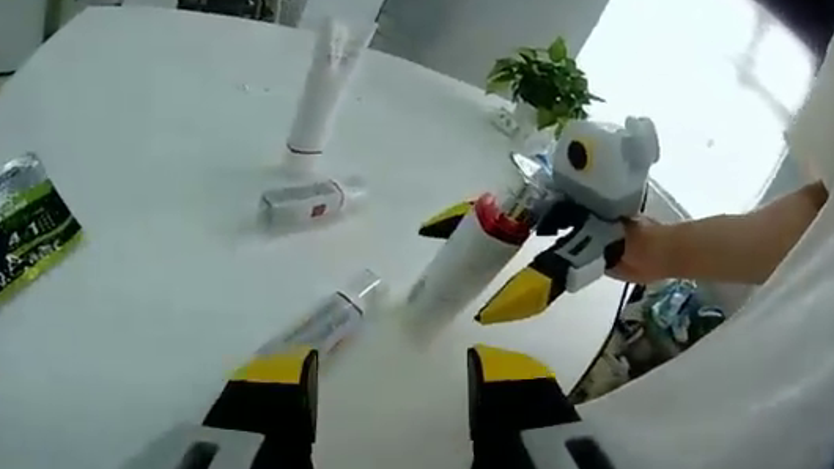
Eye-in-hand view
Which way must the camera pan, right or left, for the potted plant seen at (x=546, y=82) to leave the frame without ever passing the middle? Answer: left
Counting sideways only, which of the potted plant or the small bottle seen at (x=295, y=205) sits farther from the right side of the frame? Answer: the small bottle
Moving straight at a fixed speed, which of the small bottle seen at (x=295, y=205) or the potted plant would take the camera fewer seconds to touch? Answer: the small bottle
